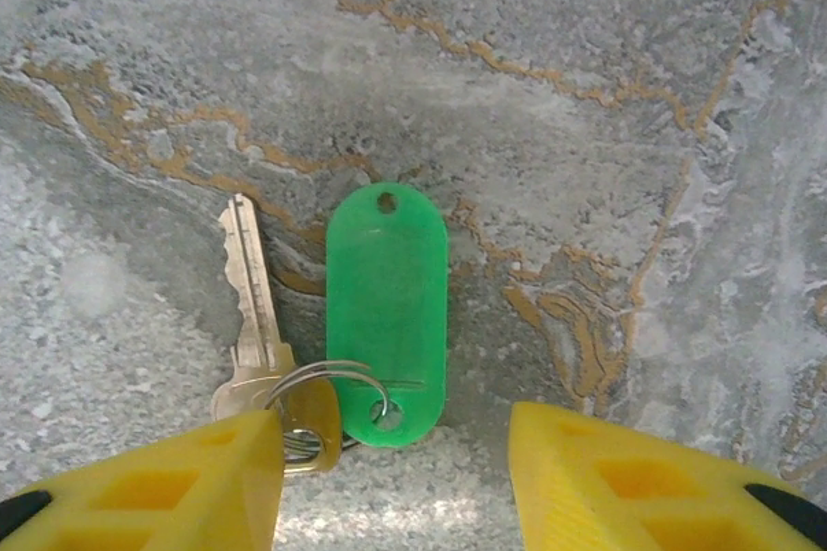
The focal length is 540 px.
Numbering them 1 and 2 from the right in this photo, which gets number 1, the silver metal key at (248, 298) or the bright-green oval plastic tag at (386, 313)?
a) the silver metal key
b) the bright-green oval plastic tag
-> b) the bright-green oval plastic tag
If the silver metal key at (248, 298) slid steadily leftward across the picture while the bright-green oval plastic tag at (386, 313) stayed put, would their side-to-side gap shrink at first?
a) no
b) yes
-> a) no
